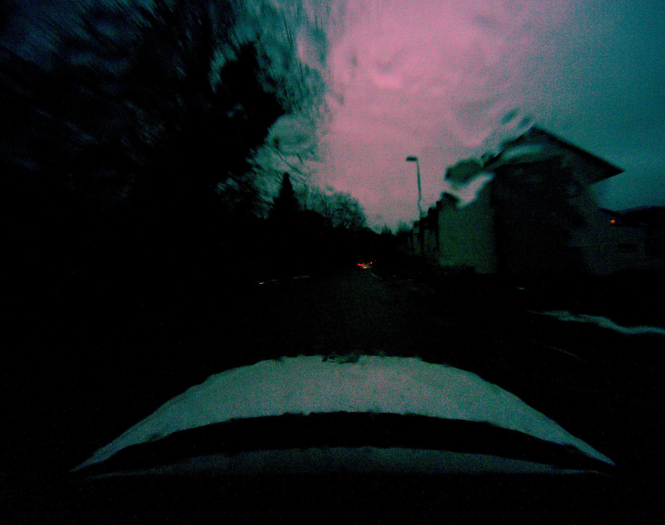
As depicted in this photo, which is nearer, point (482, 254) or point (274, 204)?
point (274, 204)

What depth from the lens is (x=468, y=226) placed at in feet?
59.5

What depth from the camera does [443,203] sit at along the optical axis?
1844cm

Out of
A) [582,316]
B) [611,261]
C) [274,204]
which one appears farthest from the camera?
[611,261]

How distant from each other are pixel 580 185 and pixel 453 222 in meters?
8.59

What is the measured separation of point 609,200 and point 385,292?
57.1 feet

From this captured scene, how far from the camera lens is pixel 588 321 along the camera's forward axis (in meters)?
5.38

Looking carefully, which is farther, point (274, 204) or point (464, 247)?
point (464, 247)

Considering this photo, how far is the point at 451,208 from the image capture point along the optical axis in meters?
18.4

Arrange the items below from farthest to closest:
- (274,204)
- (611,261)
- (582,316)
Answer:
(611,261), (274,204), (582,316)

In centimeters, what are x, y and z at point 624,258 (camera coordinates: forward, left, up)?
(1654, -1912, 19)

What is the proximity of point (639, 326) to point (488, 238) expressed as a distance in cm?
1451

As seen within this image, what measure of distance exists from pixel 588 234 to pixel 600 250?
1.26 metres

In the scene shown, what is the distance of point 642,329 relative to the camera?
4580 millimetres

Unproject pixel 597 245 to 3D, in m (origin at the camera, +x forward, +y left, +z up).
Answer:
(16.86, -17.64, 1.03)

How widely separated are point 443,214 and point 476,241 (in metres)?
3.10

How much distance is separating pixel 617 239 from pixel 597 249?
1.34 metres

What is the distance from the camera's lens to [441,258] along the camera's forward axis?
18341mm

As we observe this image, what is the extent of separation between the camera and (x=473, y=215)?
59.5 ft

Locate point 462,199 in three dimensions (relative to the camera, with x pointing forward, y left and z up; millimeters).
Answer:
(18309, -9264, 4490)

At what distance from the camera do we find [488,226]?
58.9 ft

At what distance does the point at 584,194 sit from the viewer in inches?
673

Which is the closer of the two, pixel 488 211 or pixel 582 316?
pixel 582 316
